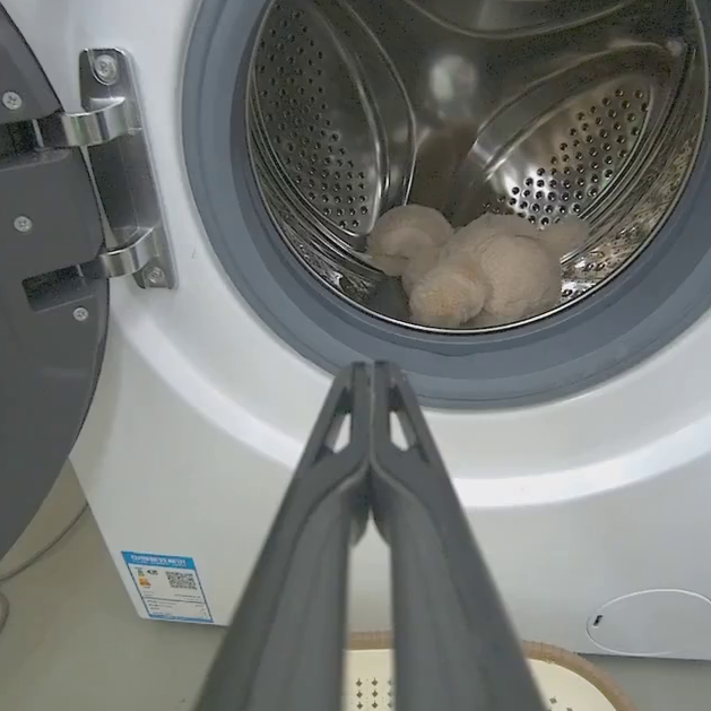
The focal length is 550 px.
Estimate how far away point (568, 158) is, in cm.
68.9
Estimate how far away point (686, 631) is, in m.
0.499
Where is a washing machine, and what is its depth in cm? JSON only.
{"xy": [37, 164], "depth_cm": 26.6}
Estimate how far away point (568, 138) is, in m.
0.679
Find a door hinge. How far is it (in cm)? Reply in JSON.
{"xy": [102, 130], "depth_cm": 29.1}
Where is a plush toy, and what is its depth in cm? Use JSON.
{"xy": [479, 274], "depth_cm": 54.3}
